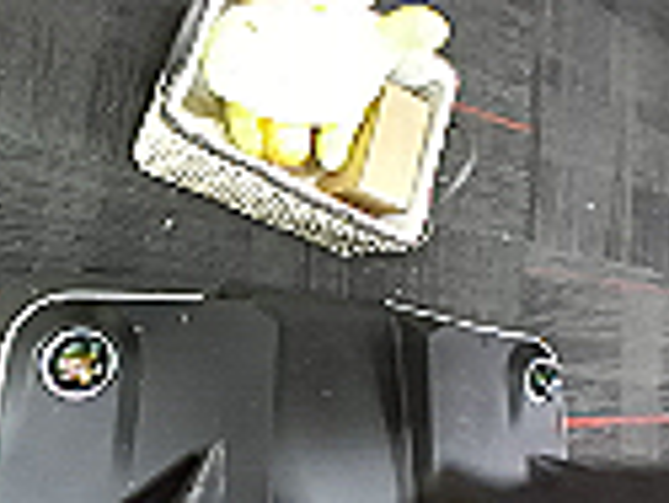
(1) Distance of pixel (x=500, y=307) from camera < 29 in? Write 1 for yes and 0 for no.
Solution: 0
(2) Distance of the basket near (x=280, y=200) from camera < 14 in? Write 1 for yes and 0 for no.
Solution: 0
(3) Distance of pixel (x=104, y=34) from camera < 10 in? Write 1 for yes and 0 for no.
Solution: 0
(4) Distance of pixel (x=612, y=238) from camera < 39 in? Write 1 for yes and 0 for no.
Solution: 0
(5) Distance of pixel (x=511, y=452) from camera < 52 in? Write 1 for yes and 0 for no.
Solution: 1
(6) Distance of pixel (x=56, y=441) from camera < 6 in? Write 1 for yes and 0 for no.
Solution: 0
